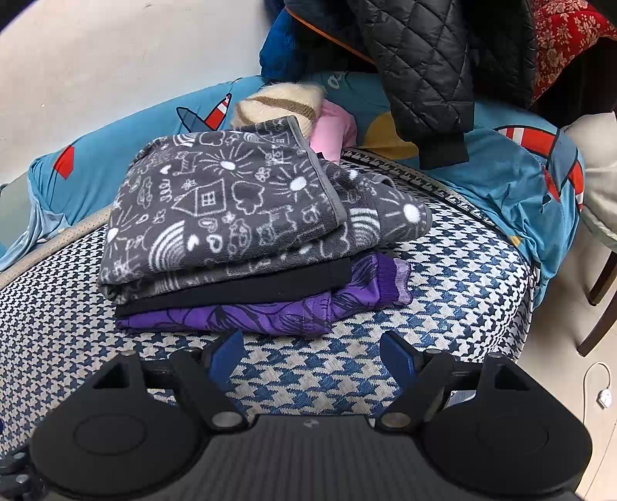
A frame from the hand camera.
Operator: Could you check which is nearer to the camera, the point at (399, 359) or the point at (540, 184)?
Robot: point at (399, 359)
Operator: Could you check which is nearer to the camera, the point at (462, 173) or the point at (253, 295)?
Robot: point at (253, 295)
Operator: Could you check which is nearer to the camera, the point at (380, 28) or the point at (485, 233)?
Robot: point at (380, 28)
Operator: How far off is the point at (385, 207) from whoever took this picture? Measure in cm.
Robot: 23.4
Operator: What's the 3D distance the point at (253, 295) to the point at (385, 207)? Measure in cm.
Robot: 13.1
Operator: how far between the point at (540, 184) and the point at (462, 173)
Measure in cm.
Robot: 12.4
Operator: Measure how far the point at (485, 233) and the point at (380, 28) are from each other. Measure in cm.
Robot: 29.9
